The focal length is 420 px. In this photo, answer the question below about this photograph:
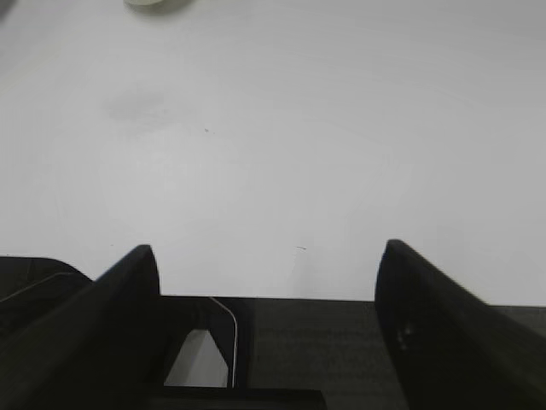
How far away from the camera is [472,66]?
32.2 cm

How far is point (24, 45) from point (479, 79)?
0.355 metres

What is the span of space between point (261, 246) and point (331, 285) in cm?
5.6

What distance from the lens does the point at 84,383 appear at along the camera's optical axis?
0.248 ft

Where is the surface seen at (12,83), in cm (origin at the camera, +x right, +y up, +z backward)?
(-20.4, 8.3, -32.9)

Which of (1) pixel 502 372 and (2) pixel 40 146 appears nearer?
(1) pixel 502 372

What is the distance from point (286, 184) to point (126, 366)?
22.2 cm

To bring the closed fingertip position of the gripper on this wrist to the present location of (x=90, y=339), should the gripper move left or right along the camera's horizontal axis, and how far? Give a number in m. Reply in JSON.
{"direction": "left", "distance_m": 0.033}

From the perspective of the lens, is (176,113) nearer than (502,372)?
No

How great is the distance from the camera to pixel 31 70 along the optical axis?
0.332 meters

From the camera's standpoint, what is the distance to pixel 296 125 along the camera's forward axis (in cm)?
31.8

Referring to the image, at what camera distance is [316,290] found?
0.963 feet

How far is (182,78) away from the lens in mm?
327

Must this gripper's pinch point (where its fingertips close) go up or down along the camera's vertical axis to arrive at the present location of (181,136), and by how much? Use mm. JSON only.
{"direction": "up", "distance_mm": 66}

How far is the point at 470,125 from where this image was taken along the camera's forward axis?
312 millimetres

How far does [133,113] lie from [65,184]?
2.85 inches

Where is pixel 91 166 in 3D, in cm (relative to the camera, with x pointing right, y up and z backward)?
(-13.7, 1.7, -31.4)

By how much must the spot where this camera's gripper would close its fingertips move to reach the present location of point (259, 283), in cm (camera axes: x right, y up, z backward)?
(-1.0, -4.1, -17.4)

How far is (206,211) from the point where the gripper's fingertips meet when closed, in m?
0.192

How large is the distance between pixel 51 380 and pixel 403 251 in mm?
82

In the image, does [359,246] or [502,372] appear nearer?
[502,372]

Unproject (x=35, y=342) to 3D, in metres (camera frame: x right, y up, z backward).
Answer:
(-0.042, -0.027, -0.074)

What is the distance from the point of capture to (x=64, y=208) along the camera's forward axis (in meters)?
0.309

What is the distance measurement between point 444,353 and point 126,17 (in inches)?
13.53

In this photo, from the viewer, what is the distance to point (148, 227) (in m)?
0.304
